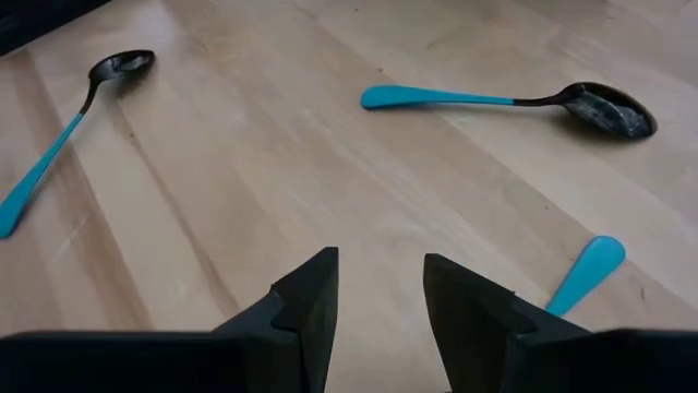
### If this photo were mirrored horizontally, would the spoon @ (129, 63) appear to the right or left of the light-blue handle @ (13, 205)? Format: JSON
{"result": "left"}

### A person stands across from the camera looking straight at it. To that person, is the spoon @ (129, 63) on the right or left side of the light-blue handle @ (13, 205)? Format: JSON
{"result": "left"}

